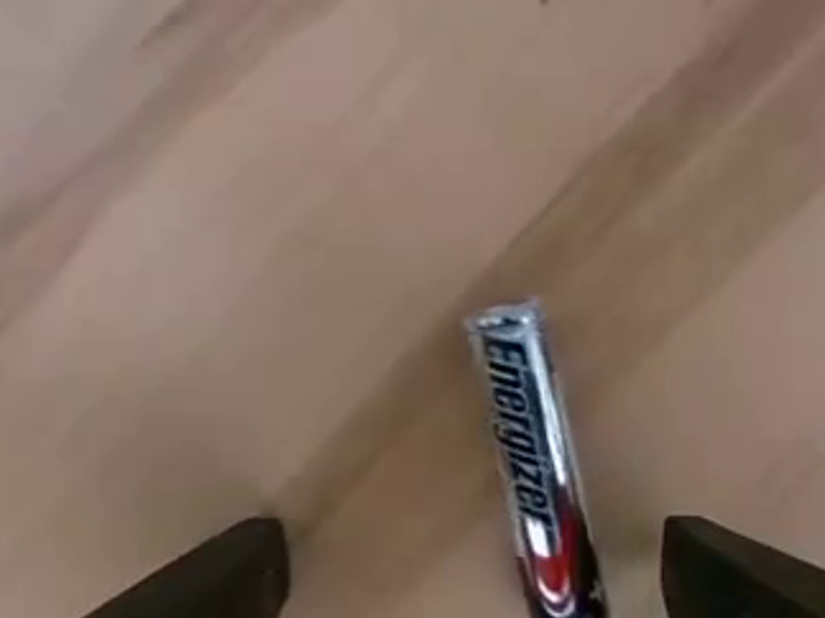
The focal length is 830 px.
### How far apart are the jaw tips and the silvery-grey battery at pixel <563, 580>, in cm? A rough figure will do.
I estimate 2 cm.

